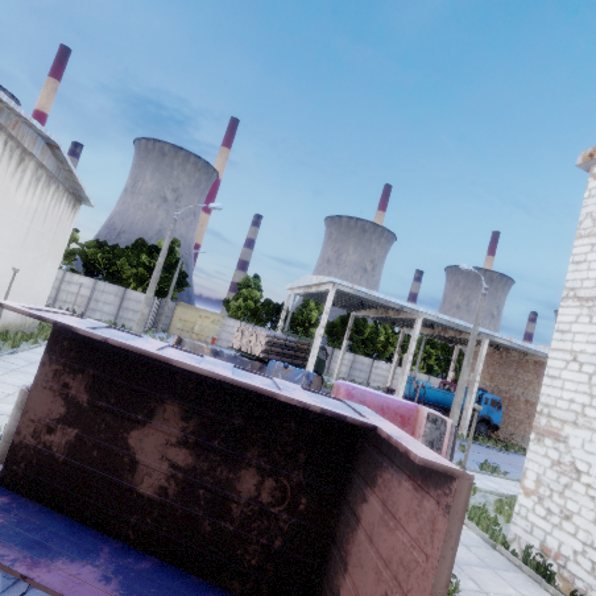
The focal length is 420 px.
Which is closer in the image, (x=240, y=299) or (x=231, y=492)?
(x=231, y=492)

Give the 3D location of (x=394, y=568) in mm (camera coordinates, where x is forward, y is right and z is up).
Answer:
(3992, 933, -2587)

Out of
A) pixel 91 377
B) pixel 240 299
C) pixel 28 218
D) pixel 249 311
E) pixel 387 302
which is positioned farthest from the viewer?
pixel 240 299

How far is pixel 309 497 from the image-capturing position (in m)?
5.98

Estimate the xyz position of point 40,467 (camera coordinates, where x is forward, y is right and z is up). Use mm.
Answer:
(7149, -4186, -2771)

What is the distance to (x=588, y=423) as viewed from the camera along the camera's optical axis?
9.76 meters

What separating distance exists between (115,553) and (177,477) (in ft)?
4.20

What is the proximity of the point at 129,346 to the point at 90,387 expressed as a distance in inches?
87.8

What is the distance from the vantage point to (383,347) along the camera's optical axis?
61.6 meters

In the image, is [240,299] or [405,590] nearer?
[405,590]

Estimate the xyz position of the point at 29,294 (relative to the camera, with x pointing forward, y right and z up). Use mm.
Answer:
(22661, -13826, 158)

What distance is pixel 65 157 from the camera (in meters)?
19.7

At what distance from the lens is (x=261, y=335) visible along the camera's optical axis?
95.2 ft

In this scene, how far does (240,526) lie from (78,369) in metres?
3.70

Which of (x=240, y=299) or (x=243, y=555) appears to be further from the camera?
(x=240, y=299)

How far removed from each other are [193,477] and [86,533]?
1.83 meters

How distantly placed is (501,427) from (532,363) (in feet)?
21.4

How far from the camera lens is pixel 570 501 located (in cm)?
965

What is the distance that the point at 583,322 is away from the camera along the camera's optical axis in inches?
421

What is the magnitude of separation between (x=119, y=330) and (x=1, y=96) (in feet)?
35.9

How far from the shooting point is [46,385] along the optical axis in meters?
7.37

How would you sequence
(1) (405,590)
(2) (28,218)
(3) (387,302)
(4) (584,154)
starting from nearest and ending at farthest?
(1) (405,590), (4) (584,154), (2) (28,218), (3) (387,302)

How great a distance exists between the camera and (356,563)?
15.8ft
